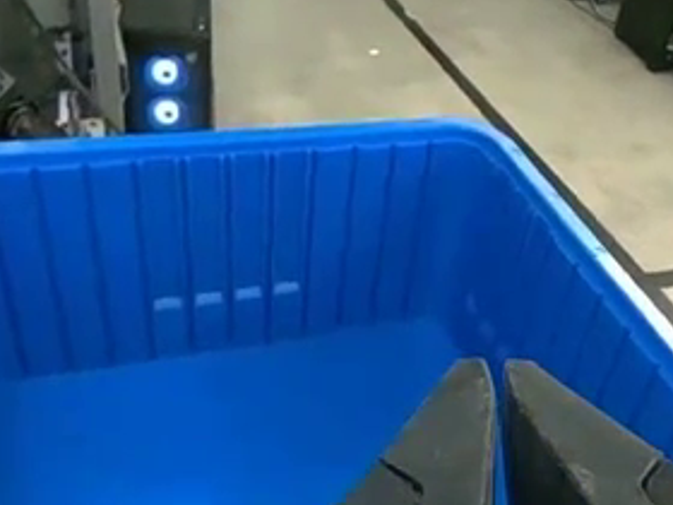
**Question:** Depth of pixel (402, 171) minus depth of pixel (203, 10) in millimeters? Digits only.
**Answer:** -1539

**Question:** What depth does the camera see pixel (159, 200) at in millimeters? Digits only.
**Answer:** 585

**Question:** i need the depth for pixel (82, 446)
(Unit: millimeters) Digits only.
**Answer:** 594

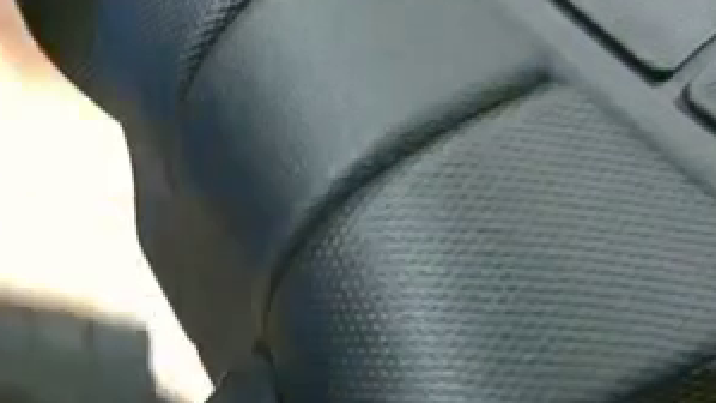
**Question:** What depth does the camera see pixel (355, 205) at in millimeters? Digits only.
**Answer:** 82

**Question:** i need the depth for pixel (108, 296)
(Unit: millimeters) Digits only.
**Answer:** 421

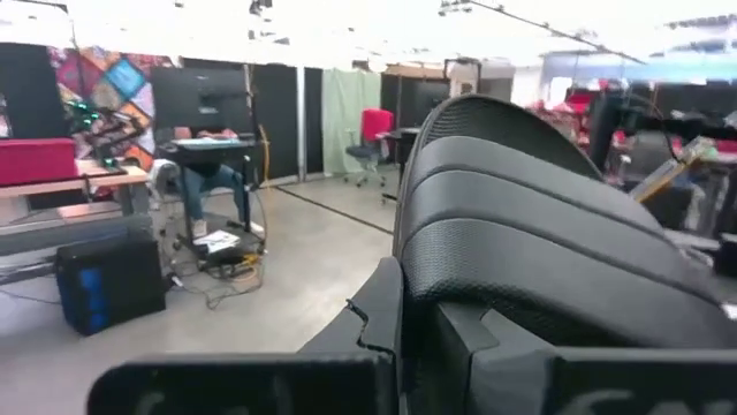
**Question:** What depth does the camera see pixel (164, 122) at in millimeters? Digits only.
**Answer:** 2762

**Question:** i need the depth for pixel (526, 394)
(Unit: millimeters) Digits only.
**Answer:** 41

